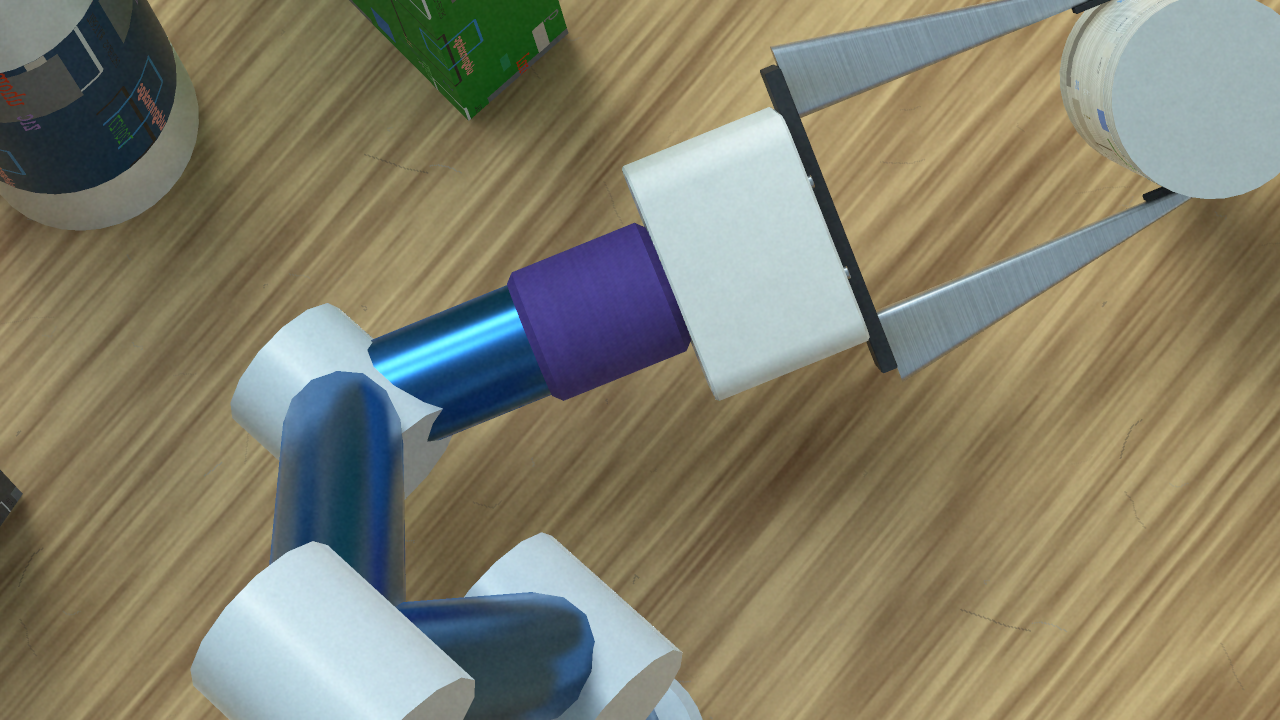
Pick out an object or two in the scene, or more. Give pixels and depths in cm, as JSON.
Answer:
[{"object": "bottle", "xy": [1179, 91], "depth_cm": 121.8}]

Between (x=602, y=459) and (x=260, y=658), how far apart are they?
39.9 cm

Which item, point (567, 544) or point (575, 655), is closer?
point (575, 655)

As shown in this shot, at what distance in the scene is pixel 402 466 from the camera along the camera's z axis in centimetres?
122.1

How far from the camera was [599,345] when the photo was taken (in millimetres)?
1267

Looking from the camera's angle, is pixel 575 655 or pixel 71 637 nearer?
pixel 575 655

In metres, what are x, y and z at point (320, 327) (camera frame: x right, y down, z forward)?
(-0.110, -0.011, 1.276)

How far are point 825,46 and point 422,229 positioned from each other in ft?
0.717

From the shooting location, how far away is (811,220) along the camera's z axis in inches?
49.73

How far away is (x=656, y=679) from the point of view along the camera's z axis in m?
1.177

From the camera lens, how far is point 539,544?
1.178 metres

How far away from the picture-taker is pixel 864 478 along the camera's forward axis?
1.376 meters

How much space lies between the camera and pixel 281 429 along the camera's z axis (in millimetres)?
1271

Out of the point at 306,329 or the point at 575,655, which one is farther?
the point at 306,329

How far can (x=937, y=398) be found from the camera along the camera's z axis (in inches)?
54.43

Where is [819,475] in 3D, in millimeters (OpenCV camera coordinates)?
(67, 43, 1378)

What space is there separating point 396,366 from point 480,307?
3.6 centimetres
